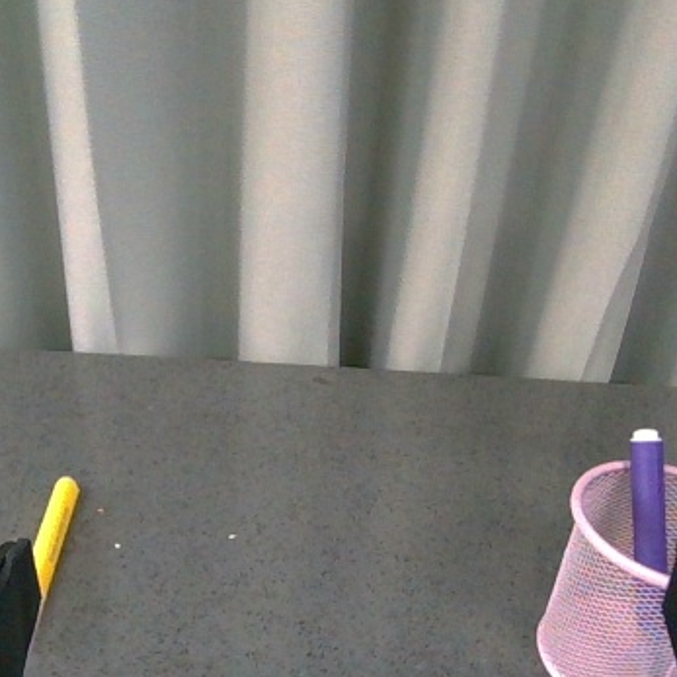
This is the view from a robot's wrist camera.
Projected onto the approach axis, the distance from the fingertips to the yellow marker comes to 287 millimeters.
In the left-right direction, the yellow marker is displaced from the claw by 138 millimeters to the left.
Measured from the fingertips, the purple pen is 313 millimeters away.
